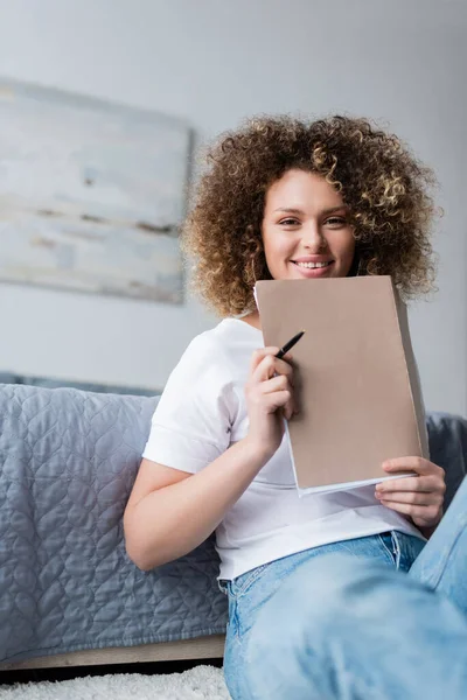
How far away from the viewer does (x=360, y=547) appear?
2.83 ft

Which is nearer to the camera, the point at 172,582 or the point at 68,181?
the point at 172,582

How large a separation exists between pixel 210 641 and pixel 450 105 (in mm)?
2760

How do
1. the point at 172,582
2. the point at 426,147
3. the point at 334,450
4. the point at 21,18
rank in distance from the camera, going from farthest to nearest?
the point at 426,147
the point at 21,18
the point at 172,582
the point at 334,450

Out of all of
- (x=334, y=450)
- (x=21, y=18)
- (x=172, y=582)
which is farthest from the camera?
(x=21, y=18)

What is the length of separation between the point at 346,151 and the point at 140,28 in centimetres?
184

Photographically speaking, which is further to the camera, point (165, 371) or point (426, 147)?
point (426, 147)

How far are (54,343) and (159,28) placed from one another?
1.20 metres

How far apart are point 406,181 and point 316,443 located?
604 mm

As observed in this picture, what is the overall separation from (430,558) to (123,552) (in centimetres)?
54

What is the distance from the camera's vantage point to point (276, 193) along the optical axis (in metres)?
1.15

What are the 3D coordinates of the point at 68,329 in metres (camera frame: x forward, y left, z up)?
(2.59, 0.55, 0.07)

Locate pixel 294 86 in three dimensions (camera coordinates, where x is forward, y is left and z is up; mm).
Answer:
(3004, -236, 1013)

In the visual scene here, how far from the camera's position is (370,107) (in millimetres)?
3115

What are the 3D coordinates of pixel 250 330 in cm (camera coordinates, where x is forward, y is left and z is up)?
(104, -2, 3)

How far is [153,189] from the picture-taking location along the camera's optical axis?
2.75 m

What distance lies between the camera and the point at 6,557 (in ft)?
3.33

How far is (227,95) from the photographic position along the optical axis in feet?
9.46

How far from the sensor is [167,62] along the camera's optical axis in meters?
2.80

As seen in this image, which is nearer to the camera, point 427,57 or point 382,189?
point 382,189

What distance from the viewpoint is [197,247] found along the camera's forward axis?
1.31 m

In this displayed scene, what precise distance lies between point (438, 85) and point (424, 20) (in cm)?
27

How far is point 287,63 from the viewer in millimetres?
3000
